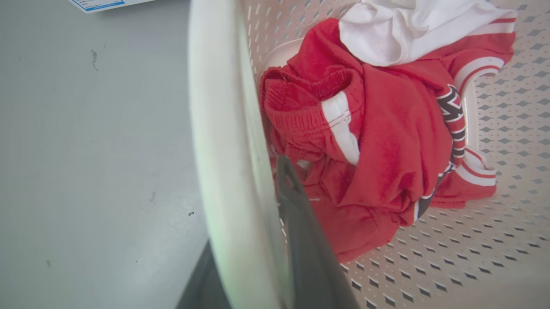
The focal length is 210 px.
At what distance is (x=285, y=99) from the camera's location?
17.9 centimetres

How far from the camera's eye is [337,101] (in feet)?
0.473

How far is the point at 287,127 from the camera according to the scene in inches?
6.25
